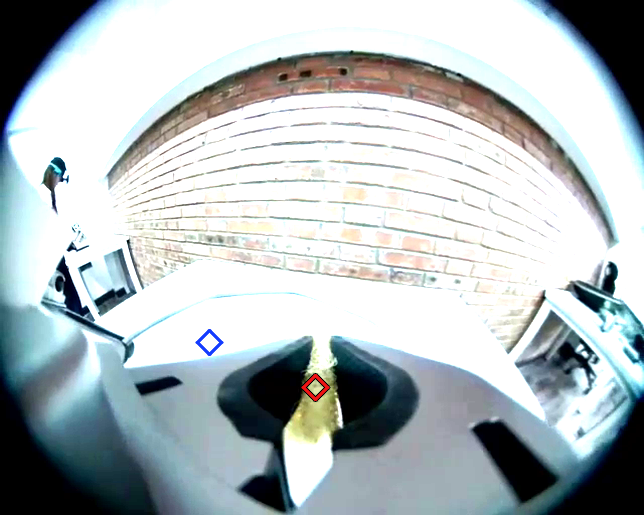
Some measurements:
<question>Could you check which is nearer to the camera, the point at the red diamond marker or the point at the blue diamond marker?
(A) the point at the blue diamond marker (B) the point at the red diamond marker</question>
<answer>(B) the point at the red diamond marker</answer>
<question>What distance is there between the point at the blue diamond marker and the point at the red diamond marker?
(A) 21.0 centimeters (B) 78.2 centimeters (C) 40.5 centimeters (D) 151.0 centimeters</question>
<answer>(A) 21.0 centimeters</answer>
